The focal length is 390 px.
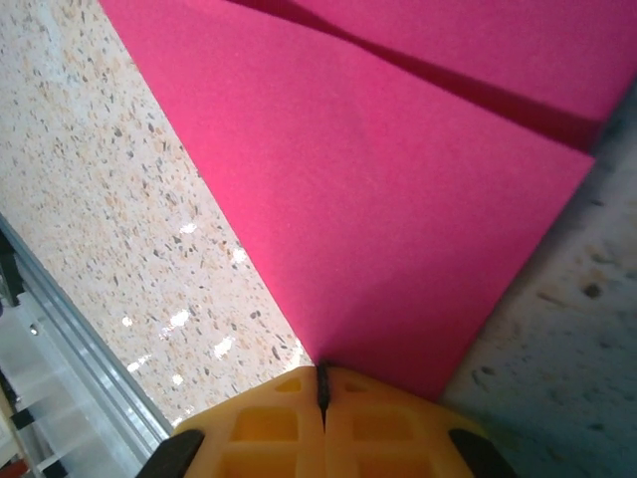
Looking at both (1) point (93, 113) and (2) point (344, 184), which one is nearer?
(2) point (344, 184)

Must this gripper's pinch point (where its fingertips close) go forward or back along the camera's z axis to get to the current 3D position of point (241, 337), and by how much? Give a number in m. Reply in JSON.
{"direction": "forward", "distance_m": 0.021}

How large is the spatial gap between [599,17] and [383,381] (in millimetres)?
68

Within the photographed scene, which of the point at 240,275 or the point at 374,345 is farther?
the point at 240,275

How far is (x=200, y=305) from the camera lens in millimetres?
123

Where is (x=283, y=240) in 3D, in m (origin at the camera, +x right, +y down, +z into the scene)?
(-0.008, -0.001, 0.083)

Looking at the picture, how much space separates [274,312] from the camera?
0.099 metres

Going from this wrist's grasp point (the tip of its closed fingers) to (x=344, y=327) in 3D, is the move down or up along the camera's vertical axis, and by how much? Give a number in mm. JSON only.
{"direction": "up", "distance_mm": 17}

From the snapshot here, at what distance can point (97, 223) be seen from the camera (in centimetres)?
15.7

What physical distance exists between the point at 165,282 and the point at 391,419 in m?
0.095

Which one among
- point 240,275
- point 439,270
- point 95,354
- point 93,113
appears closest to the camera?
point 439,270

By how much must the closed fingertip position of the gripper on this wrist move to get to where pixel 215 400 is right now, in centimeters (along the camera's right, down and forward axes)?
(-4.0, 2.3, 5.0)

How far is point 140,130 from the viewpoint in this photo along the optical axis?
0.110 m

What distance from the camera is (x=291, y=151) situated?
0.236 feet

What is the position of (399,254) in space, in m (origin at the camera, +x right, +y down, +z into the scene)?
(0.013, 0.002, 0.066)

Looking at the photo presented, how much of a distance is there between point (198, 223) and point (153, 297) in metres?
0.055

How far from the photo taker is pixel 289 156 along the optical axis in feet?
0.239

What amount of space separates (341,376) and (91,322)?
0.190 meters

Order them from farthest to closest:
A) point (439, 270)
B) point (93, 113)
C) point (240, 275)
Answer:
1. point (93, 113)
2. point (240, 275)
3. point (439, 270)

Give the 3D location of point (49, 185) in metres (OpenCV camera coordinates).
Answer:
(-0.127, -0.027, 0.180)

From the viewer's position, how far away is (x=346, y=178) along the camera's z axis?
0.219ft

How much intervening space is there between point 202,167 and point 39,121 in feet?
0.383

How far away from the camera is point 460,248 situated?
5.9 cm

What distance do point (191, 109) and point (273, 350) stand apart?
0.064 meters

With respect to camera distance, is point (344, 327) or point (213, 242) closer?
point (344, 327)

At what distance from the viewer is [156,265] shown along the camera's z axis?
13.4cm

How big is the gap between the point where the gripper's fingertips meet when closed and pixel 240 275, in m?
0.036
